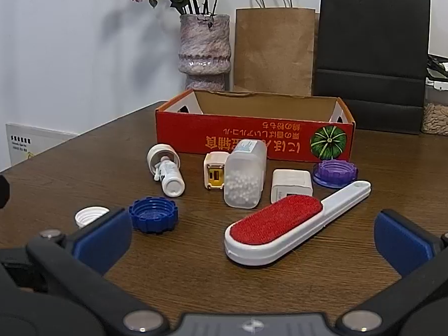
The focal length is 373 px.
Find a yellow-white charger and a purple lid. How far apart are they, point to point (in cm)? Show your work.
Yellow-white charger: pixel (215, 171), depth ≈ 48.1 cm
Purple lid: pixel (334, 173), depth ≈ 50.5 cm
Difference across the image ≈ 16.2 cm
Depth difference = 50.5 - 48.1 = 2.4 cm
Distance = √(difference across the image² + depth difference²) = √(16.2² + 2.4²) = 16.4 cm
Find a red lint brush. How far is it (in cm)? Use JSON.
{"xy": [293, 223], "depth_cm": 35.5}
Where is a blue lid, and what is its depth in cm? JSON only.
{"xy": [154, 213], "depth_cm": 38.5}
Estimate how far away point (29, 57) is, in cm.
117.2
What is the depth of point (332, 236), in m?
0.38
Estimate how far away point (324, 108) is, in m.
0.80
